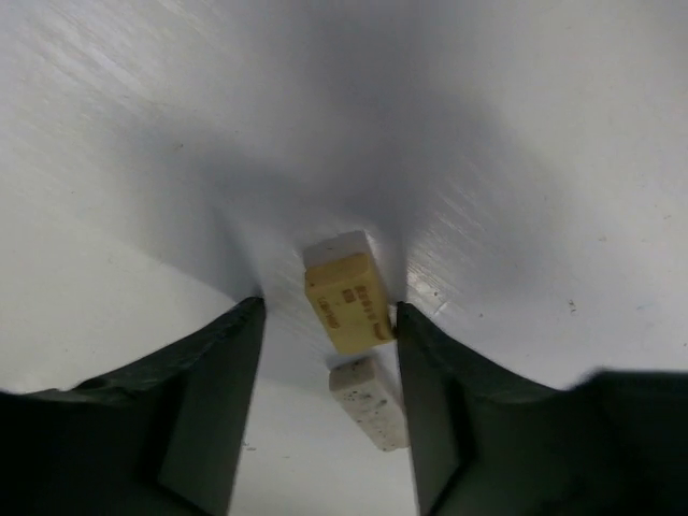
Quick check: width of the speckled beige bar?

21 mm

Which is nearer in depth, the speckled beige bar or the tiny tan block?

The tiny tan block

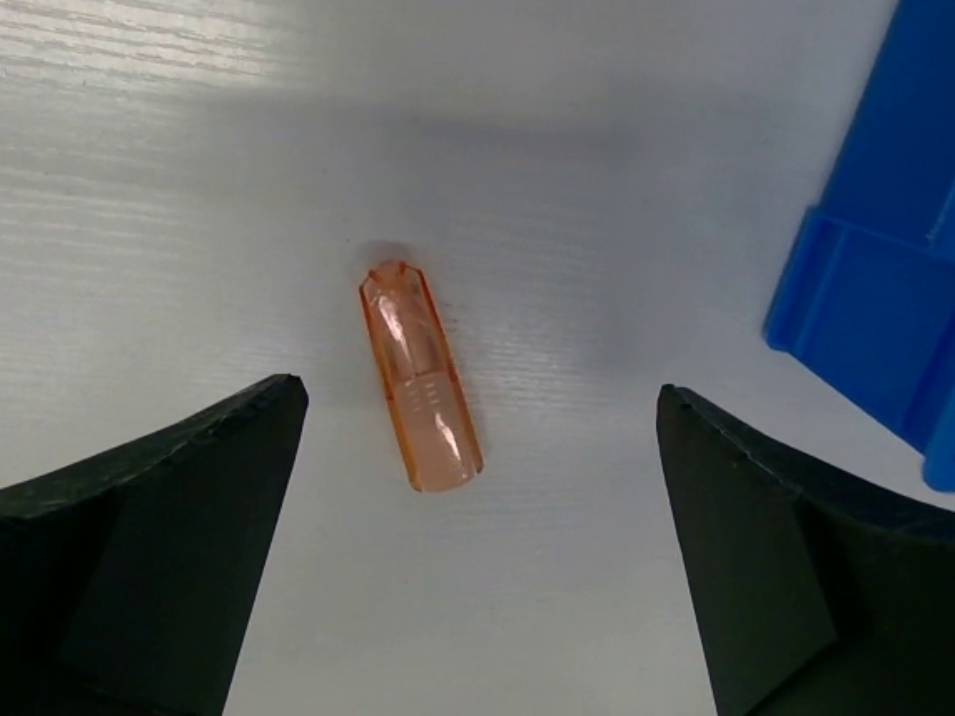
Quick check: width of the orange bar?

24 mm

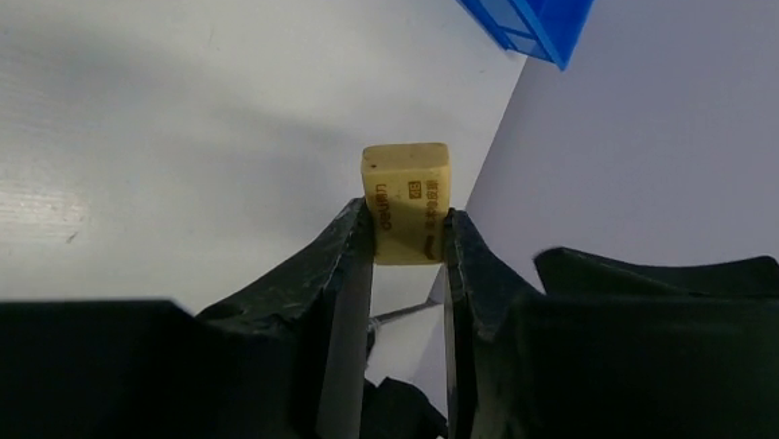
Quick check: width of the tan block?

21 mm

